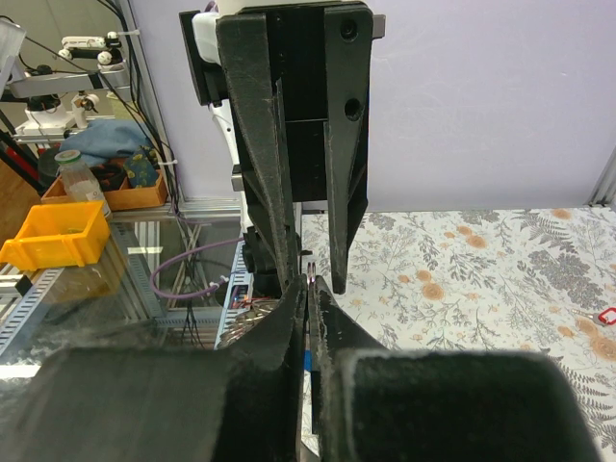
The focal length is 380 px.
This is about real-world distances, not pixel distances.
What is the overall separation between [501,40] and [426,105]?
171mm

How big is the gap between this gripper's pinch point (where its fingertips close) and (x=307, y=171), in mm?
82

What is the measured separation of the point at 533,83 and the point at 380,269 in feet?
1.597

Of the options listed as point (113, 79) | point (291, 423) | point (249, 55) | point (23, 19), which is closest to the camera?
point (291, 423)

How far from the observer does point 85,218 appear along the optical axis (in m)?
0.774

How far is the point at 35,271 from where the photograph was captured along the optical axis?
0.726 m

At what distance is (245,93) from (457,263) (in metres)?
0.649

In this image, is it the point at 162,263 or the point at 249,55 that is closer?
the point at 249,55

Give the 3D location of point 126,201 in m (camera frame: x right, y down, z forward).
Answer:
(-0.427, -0.078, 0.867)

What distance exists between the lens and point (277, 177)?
0.164 metres

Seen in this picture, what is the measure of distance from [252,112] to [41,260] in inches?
29.41

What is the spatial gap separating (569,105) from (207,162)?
78.5 cm

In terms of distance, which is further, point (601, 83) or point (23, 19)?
point (23, 19)

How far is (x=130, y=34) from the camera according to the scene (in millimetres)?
669

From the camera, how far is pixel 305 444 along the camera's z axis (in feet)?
0.297

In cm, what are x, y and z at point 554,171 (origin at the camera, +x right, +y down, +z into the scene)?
(56.9, -14.9, 87.1)

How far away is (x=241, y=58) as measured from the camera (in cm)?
16.1

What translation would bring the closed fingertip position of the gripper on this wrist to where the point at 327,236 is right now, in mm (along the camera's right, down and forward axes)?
(35, -17, 648)

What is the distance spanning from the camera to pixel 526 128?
0.806 meters

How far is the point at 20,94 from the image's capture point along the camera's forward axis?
26.97 inches

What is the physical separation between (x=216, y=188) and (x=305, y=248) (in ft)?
0.961

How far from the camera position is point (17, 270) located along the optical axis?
720mm

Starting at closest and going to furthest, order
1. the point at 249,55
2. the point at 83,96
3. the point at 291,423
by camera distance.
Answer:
1. the point at 291,423
2. the point at 249,55
3. the point at 83,96

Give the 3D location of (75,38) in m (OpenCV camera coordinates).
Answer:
(-1.033, -0.861, 1.631)

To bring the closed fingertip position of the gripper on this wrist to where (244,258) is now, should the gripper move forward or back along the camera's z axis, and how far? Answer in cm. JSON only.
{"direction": "forward", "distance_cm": 43.6}

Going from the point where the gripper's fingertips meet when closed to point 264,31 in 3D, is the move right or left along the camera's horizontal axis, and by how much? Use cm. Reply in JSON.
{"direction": "left", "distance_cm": 1.9}

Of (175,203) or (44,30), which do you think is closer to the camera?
(175,203)
